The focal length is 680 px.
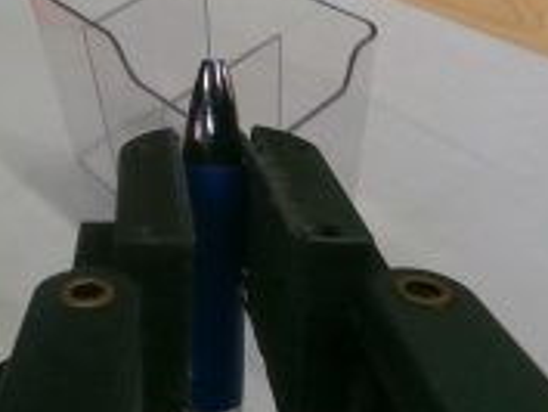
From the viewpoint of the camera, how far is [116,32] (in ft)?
0.831

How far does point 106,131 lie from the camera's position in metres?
0.272

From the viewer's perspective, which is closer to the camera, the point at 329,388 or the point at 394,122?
the point at 329,388

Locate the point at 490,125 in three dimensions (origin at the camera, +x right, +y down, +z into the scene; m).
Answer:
(0.100, -0.039, 0.338)

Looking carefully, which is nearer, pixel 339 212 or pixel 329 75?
pixel 339 212

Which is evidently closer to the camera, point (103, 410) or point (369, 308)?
point (103, 410)

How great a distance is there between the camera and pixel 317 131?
22.0cm

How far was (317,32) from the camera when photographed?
9.42 inches

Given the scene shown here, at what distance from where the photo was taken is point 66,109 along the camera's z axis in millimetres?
295

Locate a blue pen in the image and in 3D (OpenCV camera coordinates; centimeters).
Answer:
(212, 243), at (-0.9, 0.5, 10.1)

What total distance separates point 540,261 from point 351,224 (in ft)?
0.738

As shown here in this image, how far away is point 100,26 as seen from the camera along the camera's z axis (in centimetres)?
22.4

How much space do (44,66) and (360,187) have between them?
0.196 metres

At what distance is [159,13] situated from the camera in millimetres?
262

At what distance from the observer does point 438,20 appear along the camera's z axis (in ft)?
1.302

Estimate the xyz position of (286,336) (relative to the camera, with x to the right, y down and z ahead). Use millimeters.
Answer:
(1, 15, 82)
